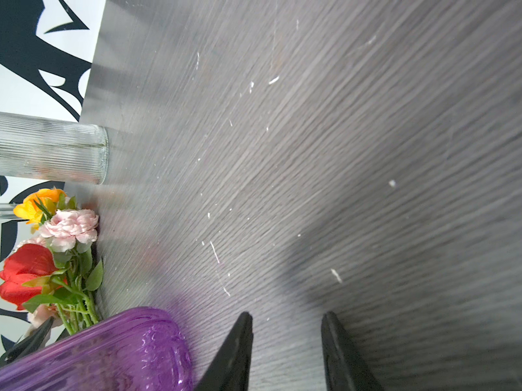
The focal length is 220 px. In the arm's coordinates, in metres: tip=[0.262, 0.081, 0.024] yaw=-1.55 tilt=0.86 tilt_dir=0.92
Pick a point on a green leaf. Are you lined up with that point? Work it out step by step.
Green leaf: pixel (94, 280)
Spot straight below the gripper: (307, 311)
Offset right in the image ≈ -0.409 m
Offset up in the image ≈ -0.067 m, ignoring height (the point only appears above the landing spot because of the viewpoint)
Image right, in the arm's axes = (cos(yaw), sin(yaw)) = (cos(-1.55), sin(-1.55)) = (0.021, -1.000)
Image up, in the arm's axes = (-sin(yaw), cos(yaw)) = (1.000, 0.021)
Move = offset right × image right + offset up × image up = -0.409 × (0.021, -1.000) + (-0.067) × (1.000, 0.021) = (-0.076, 0.408) m
Goal = tip + move = (0.262, 0.081) + (-0.076, 0.408) = (0.186, 0.489) m
Distance to move = √((-0.076)² + 0.408²) = 0.415 m
Lined up (within 0.02 m)? 0.415 ≥ 0.02, so no
